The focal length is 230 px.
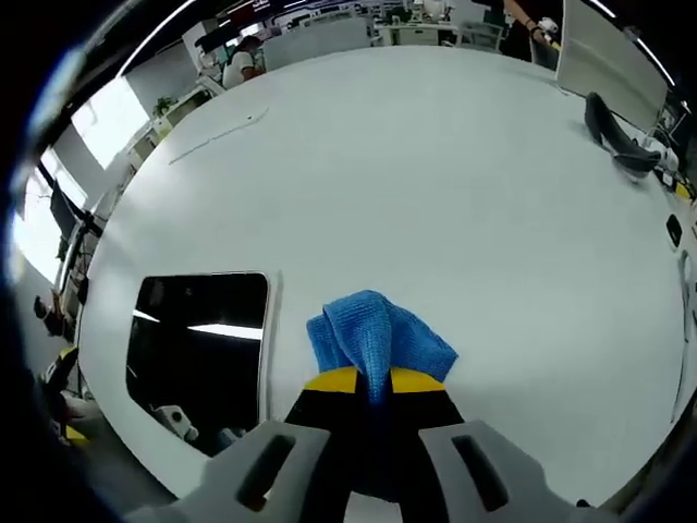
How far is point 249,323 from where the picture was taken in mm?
145

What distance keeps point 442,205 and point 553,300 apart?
115 millimetres

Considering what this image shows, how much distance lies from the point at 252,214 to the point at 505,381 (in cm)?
25.0

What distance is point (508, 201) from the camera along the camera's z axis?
0.533ft

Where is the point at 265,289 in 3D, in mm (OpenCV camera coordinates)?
(-69, 17, 155)

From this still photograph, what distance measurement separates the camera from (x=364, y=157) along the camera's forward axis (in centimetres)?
21.2

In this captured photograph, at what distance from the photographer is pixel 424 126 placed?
227mm

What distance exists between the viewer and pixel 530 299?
0.125 m

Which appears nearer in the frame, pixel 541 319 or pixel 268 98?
pixel 541 319

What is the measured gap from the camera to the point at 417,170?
19.2 centimetres

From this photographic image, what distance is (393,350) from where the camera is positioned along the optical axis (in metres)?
0.109

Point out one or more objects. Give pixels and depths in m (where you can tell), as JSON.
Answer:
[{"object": "white table", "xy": [457, 184], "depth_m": 0.177}, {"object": "mirror", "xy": [197, 341]}, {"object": "blue cleaning cloth", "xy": [378, 336], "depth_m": 0.102}]

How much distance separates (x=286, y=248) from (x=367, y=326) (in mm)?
102

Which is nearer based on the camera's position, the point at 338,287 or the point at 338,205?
the point at 338,287

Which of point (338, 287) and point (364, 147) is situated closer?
point (338, 287)

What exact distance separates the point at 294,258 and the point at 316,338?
70mm

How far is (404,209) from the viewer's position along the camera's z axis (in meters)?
0.173

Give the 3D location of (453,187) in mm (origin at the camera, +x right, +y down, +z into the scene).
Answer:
(80, -66, 176)
